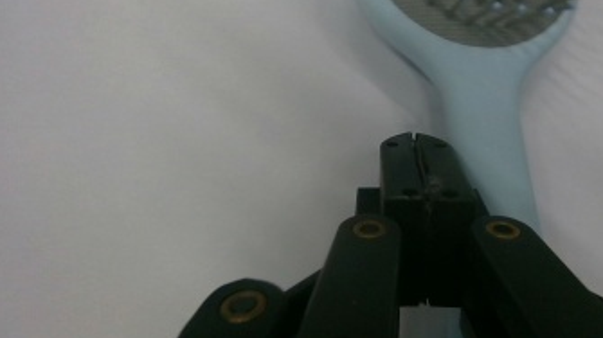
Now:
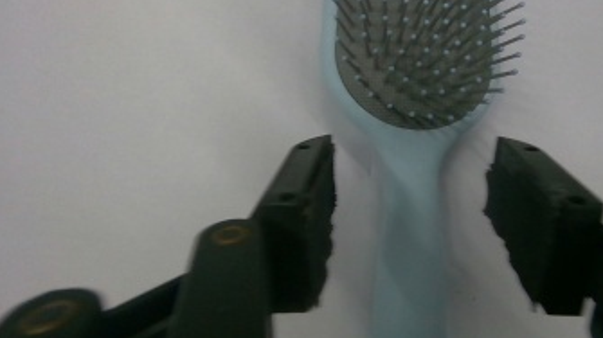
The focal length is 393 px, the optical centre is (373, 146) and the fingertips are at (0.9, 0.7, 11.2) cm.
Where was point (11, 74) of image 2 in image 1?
out of view
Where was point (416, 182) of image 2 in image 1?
[492, 109]
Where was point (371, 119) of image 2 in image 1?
[427, 35]
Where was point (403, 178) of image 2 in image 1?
[475, 105]
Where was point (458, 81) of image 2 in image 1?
out of view
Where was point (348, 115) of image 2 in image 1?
[394, 34]
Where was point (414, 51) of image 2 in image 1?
out of view
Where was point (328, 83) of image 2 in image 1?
out of view
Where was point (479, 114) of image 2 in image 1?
[565, 25]
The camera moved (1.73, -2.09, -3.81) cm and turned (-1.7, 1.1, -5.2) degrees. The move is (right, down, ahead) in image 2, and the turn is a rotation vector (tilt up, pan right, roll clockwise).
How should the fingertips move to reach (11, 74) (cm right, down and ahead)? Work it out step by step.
In image 1: out of view, so can't triangulate
Depth by eye ≈ 14.6 cm
Right of the camera ≈ -13.6 cm
Down from the camera ≈ -2.7 cm
Offset = (right, down, depth) - fingertips = (-13.6, -2.7, 14.6) - (0.9, 0.7, 11.2) = (-14.5, -3.4, 3.4) cm
Is that point where the fingertips would close? no
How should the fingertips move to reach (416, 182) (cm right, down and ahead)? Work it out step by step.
In image 1: (492, 109)
Lens distortion: small
Corrected for the turn = (492, 109) rotated by (1.7, -1.1, 5.2) degrees = (488, 108)
Parallax in y = 108 - 182 = -74 px
Pixels from centre = 108 - 146 = -38 px
Depth = (focal length · move down - pixels from centre · move ahead) / parallax = (393 · (-2.09) - (-38) · (-3.81)) / (-74) = (-821.37 - 144.78) / (-74) = -966.15 / (-74) = 13.1 cm
Right of the camera = (x - centre x) · depth / focal length = (416 - 373) · 13.1 / 393 = 1.4 cm
Down from the camera = (y - centre y) · depth / focal length = (182 - 146) · 13.1 / 393 = 1.2 cm
Offset = (right, down, depth) - fingertips = (1.4, 1.2, 13.1) - (0.9, 0.7, 11.2) = (0.5, 0.5, 1.9) cm
Is that point where the fingertips would close? no
